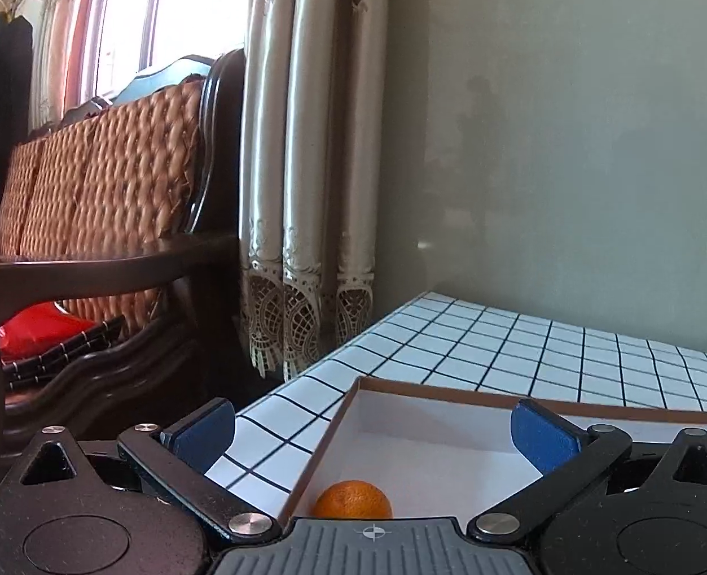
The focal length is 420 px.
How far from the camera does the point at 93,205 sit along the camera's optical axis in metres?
0.830

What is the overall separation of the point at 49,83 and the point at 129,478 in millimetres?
1872

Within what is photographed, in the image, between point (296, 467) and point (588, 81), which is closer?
point (296, 467)

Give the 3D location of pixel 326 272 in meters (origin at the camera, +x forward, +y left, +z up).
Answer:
(0.627, 0.039, 0.022)

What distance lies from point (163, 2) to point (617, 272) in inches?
56.72

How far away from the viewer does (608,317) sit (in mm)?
519

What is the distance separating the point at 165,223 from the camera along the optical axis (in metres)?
0.661

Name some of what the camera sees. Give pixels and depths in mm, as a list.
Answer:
- wooden sofa (93, 227): 813 mm
- orange (354, 499): 186 mm

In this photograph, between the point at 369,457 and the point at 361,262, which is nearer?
the point at 369,457

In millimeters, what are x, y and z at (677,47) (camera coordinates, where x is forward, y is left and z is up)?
(382, -441, 340)

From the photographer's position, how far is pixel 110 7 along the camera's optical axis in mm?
1279

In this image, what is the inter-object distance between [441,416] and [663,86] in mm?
531

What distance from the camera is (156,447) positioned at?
0.275 feet

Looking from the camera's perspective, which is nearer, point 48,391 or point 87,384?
point 48,391

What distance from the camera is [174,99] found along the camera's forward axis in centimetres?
68.9

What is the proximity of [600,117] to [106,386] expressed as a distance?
0.803 m

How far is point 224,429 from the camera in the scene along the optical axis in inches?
4.93

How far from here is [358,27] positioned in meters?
0.527
